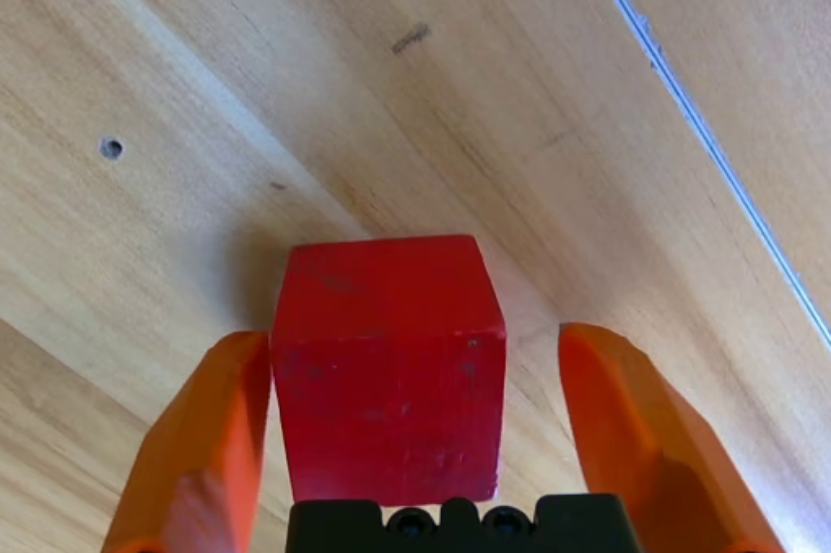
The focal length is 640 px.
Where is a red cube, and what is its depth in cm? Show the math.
Location: (389, 352)
Opposite edges: (275, 379), (505, 365)
Size in the image = sqrt((505 - 275)**2 + (379 - 365)**2) = 230 px
True size ~ 3.9 cm
Depth = focal length * true size / size in the image = 640 * 3.9 / 230 = 10.9 cm
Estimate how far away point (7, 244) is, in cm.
14.0
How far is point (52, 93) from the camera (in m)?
0.123
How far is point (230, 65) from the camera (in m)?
0.121
